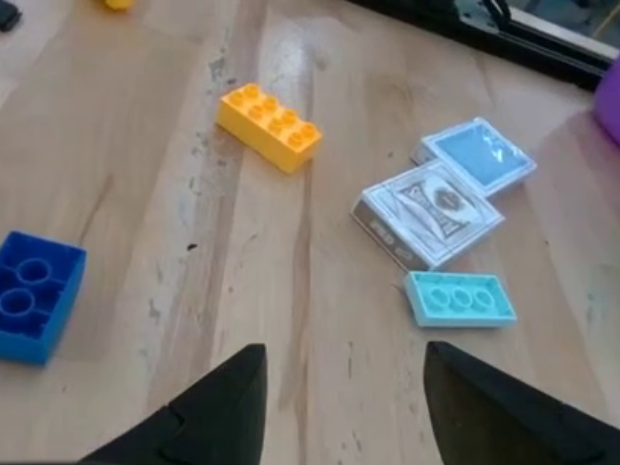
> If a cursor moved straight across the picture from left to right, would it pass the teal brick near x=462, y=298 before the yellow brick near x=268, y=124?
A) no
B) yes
A
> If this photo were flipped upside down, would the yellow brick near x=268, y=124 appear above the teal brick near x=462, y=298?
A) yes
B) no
B
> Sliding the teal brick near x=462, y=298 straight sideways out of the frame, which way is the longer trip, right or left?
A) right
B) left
B
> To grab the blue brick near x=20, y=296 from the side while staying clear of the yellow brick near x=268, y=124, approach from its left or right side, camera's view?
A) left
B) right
A
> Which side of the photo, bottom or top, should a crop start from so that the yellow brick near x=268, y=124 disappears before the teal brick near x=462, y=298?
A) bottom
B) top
B
